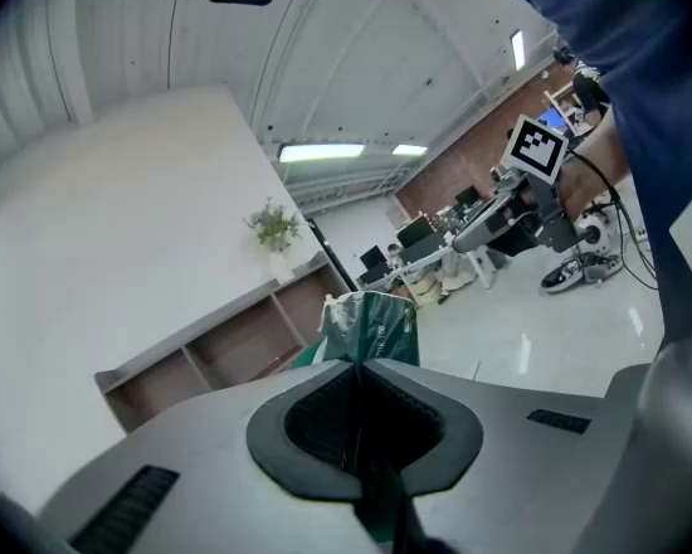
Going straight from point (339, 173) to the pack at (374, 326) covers 3.6 meters.
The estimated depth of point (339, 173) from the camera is 3.1 meters.
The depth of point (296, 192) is 2.9 meters.
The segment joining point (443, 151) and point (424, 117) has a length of 1.4 meters.
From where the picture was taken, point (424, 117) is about 2.6 meters away.
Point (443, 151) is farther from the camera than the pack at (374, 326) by 3.6 meters.
